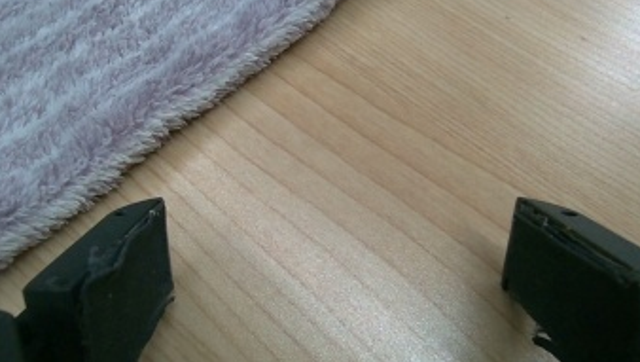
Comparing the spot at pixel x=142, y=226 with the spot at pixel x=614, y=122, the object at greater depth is the spot at pixel x=614, y=122.
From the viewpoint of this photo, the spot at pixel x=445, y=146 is 0.13 m away.
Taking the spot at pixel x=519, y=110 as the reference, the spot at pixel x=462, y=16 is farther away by 0.02 m.
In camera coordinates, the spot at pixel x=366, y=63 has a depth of 0.14 m.
